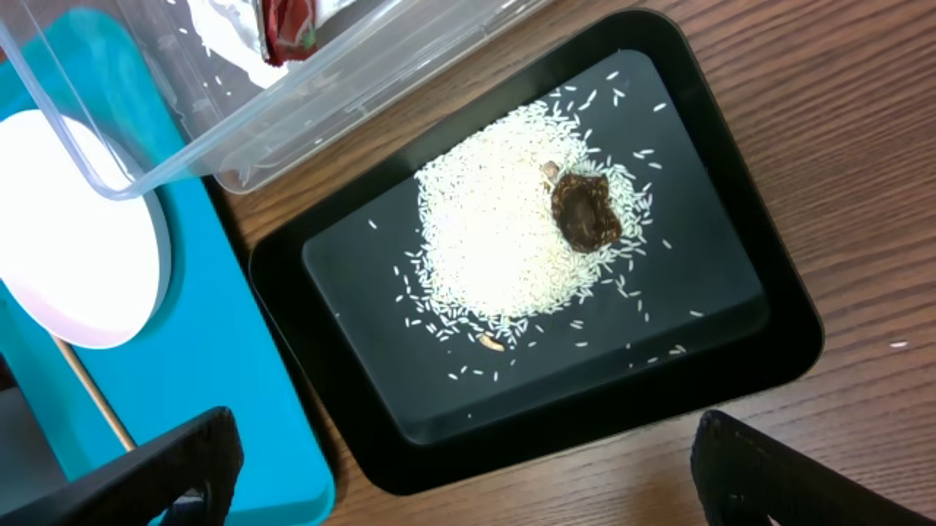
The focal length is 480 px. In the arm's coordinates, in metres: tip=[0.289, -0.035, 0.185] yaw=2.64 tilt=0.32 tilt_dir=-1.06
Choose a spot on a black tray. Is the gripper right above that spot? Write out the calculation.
Black tray: at (433, 430)
Going straight down, the gripper lands at: (557, 241)
Offset right in the picture ≈ -0.078 m
Offset up in the picture ≈ -0.141 m
Picture right, in the arm's axes = (cos(yaw), sin(yaw)) = (cos(2.64), sin(2.64)) = (-0.877, 0.481)
Picture up, in the arm's axes = (-sin(yaw), cos(yaw)) = (-0.481, -0.877)
Move = offset right × picture right + offset up × picture up = -0.078 × (-0.877, 0.481) + (-0.141) × (-0.481, -0.877) = (0.136, 0.086) m
Target = tip + move = (0.289, -0.035) + (0.136, 0.086) = (0.425, 0.051) m
Length of the move = √(0.136² + 0.086²) = 0.161 m
Lined up (within 0.02 m)? 0.161 ≥ 0.02, so no
